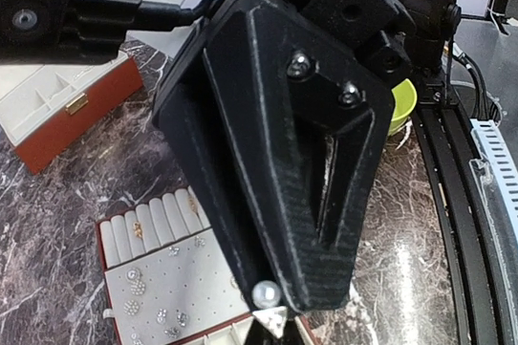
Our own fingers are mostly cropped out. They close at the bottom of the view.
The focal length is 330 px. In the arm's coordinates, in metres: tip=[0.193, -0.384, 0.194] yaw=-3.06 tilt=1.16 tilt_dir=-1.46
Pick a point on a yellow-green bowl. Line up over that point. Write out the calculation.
Yellow-green bowl: pixel (404, 94)
Where the gripper would land: (274, 328)
Gap right in the image ≈ 0.150 m
Gap up in the image ≈ 0.271 m
Image right, in the arm's axes = (cos(yaw), sin(yaw)) = (cos(-3.06), sin(-3.06)) = (-0.997, -0.082)
Image up, in the arm's axes = (-sin(yaw), cos(yaw)) = (0.082, -0.997)
Move = gap right × image right + gap up × image up = 0.150 × (-0.997, -0.082) + 0.271 × (0.082, -0.997) = (-0.127, -0.282) m
New position = tip + move = (0.193, -0.384) + (-0.127, -0.282) = (0.066, -0.666) m
Distance to move = √((-0.127)² + (-0.282)²) = 0.309 m
Lined up before the move (within 0.02 m)? 0.309 ≥ 0.02, so no
